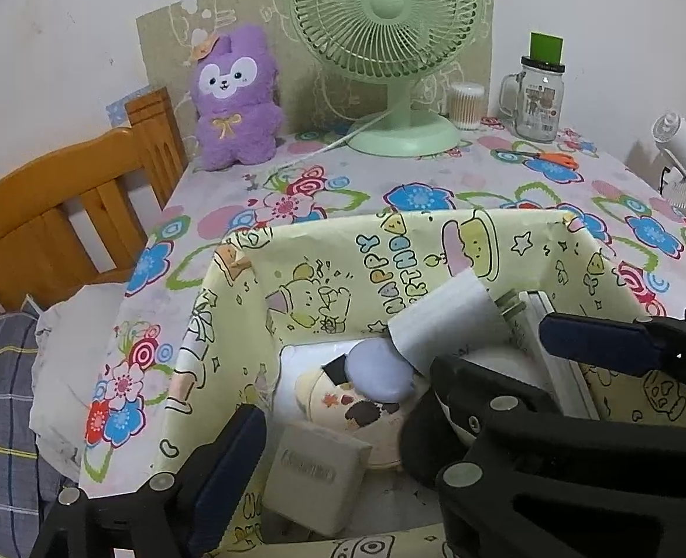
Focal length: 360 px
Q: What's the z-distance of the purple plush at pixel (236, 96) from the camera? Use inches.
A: 17.7 in
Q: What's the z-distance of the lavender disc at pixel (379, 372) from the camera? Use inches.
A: 7.5 in
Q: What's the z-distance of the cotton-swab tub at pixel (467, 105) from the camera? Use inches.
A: 20.4 in
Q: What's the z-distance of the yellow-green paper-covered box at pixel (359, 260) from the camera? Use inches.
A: 7.4 in
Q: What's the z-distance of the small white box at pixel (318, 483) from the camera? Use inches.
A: 5.6 in
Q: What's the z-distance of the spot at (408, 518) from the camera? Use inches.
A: 5.9 in
